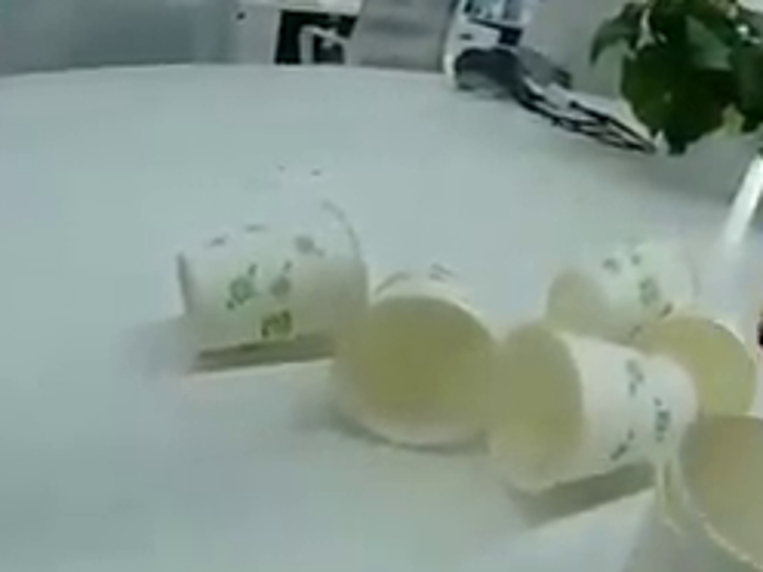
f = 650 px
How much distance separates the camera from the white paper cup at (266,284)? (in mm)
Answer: Approximately 305 mm.
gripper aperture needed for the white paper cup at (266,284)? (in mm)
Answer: I'd say 63 mm.
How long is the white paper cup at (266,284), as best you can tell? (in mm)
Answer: Probably 92 mm.
